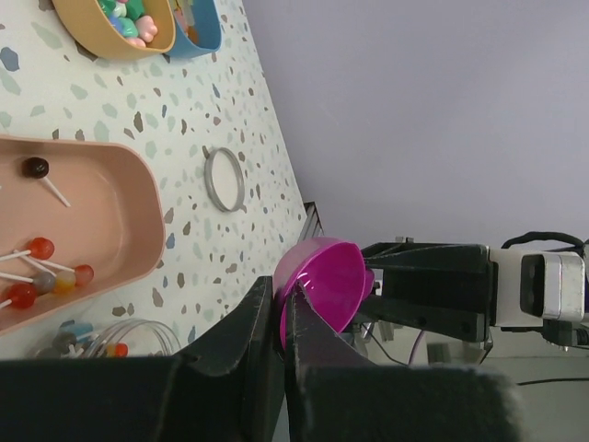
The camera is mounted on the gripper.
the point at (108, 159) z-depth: 28 cm.
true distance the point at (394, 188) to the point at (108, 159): 63 cm.
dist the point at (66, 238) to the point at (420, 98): 64 cm.
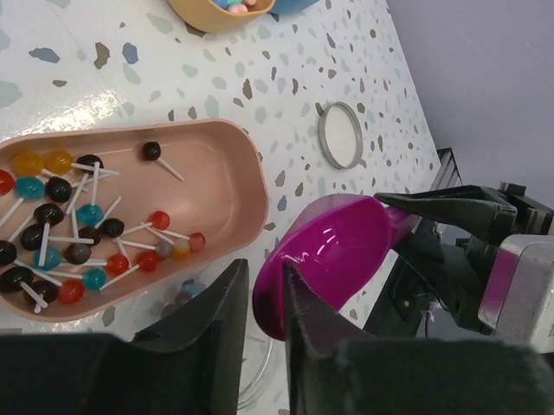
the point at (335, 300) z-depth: 18 cm.
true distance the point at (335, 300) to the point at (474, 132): 63 cm.
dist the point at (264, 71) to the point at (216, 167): 13 cm.
